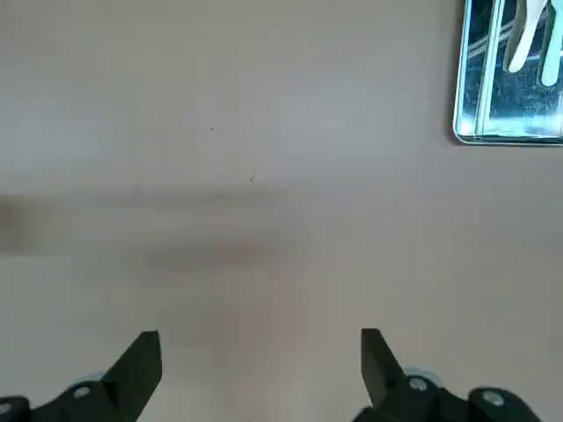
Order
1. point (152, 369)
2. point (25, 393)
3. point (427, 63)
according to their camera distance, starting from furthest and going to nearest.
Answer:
point (25, 393), point (427, 63), point (152, 369)

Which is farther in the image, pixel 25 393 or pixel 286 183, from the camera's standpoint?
pixel 25 393

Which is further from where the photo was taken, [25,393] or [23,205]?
[25,393]

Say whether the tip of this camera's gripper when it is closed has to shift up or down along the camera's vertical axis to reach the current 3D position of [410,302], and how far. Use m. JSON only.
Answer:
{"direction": "down", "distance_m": 0.101}

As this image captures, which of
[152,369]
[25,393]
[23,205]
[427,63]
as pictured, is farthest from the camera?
[25,393]

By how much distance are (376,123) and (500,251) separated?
30.0 cm

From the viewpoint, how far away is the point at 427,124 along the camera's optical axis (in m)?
0.53

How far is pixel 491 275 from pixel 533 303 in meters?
0.09

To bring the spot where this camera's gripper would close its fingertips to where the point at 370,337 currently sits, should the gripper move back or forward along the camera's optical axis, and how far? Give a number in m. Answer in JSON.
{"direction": "back", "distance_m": 0.028}

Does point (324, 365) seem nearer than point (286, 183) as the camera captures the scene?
No

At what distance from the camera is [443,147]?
0.54 m

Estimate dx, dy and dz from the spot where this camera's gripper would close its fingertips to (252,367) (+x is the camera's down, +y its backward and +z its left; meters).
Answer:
(0.224, -0.451, 0.046)

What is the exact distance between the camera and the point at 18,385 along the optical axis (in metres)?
0.62

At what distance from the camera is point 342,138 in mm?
538

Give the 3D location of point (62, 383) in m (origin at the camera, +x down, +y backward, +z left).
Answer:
(0.312, -0.616, 0.400)

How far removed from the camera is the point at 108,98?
532 millimetres

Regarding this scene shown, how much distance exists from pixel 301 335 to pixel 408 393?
0.53 metres

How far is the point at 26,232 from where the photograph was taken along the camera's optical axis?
1.869 ft

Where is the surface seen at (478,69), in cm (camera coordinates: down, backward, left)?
(-21.9, -51.7, -30.0)

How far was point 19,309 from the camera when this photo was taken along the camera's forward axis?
0.59 m

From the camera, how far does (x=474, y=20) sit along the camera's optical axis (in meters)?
0.51

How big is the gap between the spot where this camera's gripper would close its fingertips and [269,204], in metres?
0.41

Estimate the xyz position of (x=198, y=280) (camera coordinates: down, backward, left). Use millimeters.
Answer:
(117, -581, 144)

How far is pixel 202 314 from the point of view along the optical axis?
59.1 cm

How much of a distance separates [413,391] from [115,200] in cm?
56.4

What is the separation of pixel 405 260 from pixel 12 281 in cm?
67.5

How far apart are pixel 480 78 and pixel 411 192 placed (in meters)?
0.20
